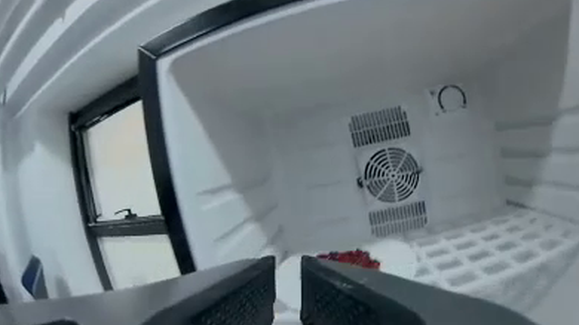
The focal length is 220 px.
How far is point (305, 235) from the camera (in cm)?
34.0
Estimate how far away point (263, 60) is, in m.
0.183
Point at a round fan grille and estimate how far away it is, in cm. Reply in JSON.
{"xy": [391, 171], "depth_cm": 31.1}
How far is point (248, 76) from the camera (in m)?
0.204
